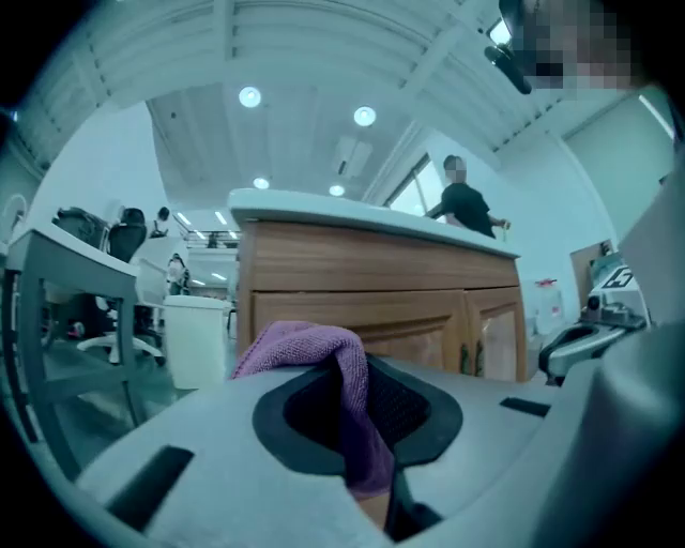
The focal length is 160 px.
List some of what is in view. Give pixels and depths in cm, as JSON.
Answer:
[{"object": "cloth", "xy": [354, 377], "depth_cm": 8.1}, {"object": "cabinet", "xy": [375, 311], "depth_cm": 16.5}]

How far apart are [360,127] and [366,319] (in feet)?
18.09

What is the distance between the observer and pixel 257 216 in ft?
0.47

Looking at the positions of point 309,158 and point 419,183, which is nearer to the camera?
point 419,183

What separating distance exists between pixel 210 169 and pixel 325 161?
4578mm

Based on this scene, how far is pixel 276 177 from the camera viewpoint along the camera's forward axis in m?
5.52

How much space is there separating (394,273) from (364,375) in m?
0.12

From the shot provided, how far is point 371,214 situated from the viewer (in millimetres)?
173

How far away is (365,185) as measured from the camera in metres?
5.79

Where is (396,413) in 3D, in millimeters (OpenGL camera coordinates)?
(24, -70, -64)

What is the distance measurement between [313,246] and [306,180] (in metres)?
6.89

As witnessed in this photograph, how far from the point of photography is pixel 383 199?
234.78 inches

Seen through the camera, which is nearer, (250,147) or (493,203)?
(493,203)

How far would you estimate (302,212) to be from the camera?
14.8 centimetres

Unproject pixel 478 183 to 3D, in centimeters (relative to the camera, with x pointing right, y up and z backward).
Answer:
(237.5, 164.3, -225.0)

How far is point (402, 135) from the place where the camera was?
3.59 m

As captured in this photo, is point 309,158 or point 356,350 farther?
point 309,158

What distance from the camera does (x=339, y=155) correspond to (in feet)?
15.20
